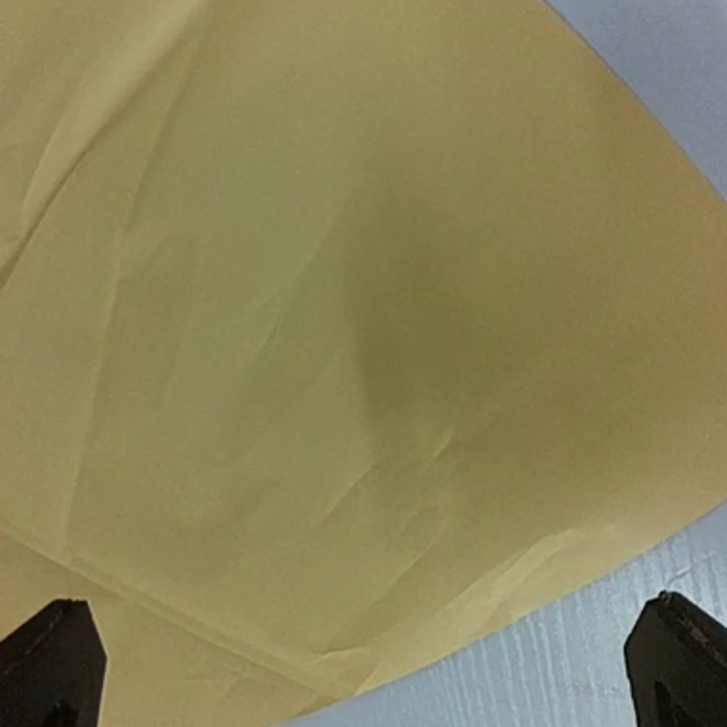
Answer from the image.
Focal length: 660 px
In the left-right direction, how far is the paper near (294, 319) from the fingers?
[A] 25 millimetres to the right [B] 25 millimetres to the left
B
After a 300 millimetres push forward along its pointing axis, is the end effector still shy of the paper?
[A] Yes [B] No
B
